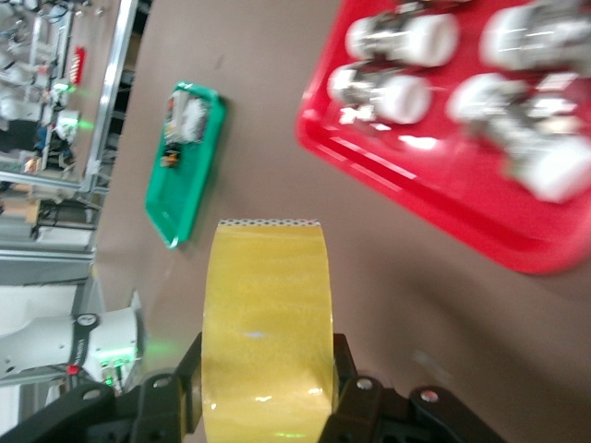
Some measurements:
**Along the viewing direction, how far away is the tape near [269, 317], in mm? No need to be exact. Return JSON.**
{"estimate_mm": 135}

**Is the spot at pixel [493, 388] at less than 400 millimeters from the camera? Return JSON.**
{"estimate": true}

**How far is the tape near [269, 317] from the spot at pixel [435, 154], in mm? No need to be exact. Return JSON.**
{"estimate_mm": 261}

